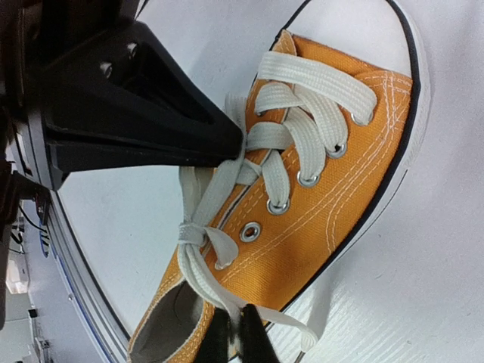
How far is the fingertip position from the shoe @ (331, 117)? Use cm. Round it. 8 centimeters in a straight line.
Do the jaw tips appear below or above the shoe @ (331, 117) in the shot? The jaw tips appear below the shoe @ (331, 117) in the shot.
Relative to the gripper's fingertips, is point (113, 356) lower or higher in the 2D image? Point (113, 356) is lower in the 2D image.
